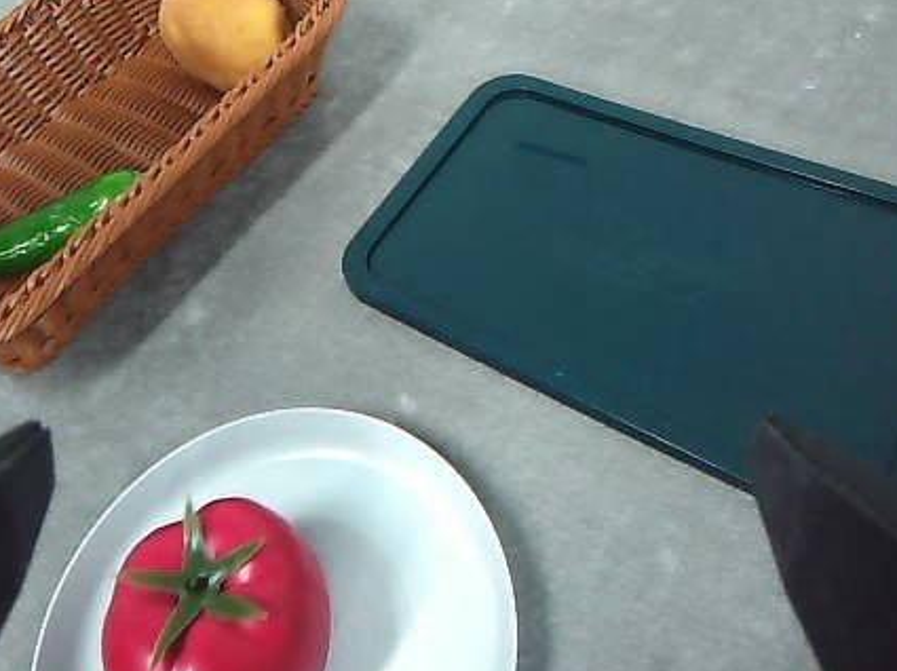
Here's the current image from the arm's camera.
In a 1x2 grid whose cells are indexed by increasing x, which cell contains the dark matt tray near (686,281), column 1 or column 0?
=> Column 1.
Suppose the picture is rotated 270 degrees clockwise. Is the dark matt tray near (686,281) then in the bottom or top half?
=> Top.
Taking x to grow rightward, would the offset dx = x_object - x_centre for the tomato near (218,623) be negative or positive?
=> Negative.
